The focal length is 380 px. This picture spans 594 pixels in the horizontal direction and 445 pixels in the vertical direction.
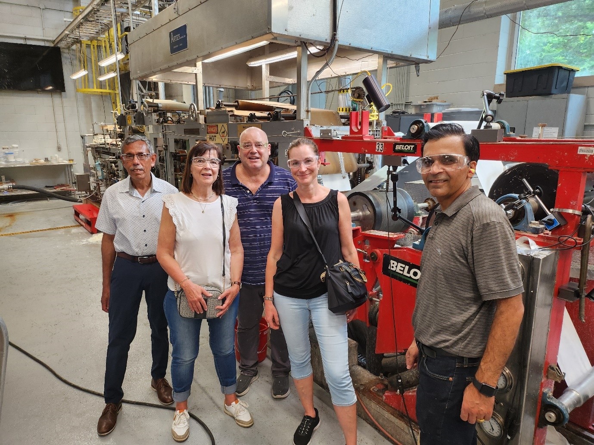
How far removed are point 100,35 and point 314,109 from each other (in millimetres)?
8636

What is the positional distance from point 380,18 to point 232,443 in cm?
382

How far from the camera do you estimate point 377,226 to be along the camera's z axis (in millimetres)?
2826

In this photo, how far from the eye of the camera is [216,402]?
2.37 metres

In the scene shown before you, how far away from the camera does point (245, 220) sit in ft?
7.22

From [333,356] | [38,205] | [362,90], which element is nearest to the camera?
[333,356]

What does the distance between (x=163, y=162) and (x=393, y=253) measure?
13.2 ft

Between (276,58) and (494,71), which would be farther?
(494,71)

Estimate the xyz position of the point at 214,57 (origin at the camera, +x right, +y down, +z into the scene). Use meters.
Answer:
(-0.95, -1.89, 4.37)

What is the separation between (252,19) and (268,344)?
272 cm

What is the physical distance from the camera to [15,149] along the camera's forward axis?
30.5 feet

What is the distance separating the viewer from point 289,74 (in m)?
6.00

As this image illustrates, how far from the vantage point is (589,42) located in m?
5.83

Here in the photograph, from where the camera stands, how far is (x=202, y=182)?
1.86 metres

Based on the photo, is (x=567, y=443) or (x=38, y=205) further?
(x=38, y=205)

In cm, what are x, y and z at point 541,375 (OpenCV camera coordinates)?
(99, 62, 153)

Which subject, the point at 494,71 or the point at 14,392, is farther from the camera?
the point at 494,71

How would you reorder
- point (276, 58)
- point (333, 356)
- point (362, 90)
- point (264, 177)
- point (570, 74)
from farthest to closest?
point (570, 74)
point (276, 58)
point (362, 90)
point (264, 177)
point (333, 356)

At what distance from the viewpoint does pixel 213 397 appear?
7.93ft

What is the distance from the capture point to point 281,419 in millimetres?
2229

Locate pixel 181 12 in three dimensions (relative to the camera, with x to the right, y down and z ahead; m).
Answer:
(-1.38, -2.51, 4.53)

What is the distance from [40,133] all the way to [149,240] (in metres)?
10.3

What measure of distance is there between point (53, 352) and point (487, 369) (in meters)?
3.10
